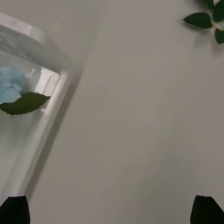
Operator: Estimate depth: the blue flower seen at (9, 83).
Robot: 11.4 inches
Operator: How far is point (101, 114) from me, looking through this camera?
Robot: 13.4 inches
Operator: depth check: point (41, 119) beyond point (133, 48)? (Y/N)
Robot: N
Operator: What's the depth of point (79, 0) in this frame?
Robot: 13.5 inches
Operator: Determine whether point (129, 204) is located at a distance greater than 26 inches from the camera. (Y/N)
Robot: N
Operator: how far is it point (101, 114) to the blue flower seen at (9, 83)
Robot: 6.3 inches
